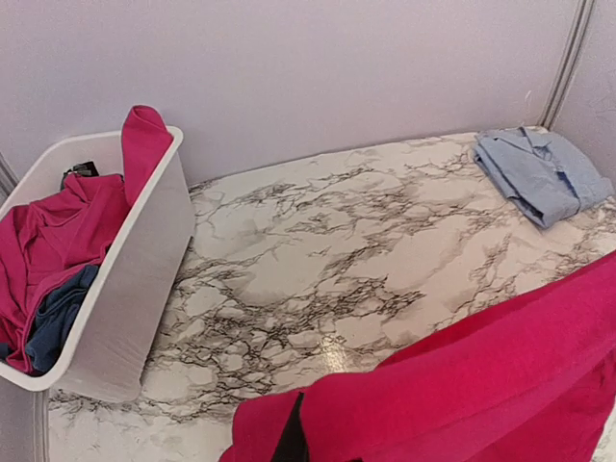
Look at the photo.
Work out how far the folded light blue shirt at (544,173) is from the camera's viewpoint. A rough figure will do. Reply in plain English. Answer: 50 cm, roughly.
What's the spatial distance between the folded light blue shirt at (544,173) and pixel (334,354)? A rough figure will do. Reply in plain English. Answer: My estimate is 51 cm.
How far does the white plastic basket at (135,308) lie from the point of view of this shot? A rough figure will do. Reply in plain English. Answer: 31 cm, roughly.
Give the depth of pixel (131,69) relative to the camera. A rough figure will do. Reply in plain English. Answer: Pixel (131,69) sits about 37 cm away.
If I'm looking through this camera, how far away is pixel (176,239)? A rough figure will do. Reply in plain English. Answer: About 41 cm from the camera.
Depth check: is pixel (253,141) in front of pixel (334,354) from the camera's point of view? Return a boolean. Answer: False
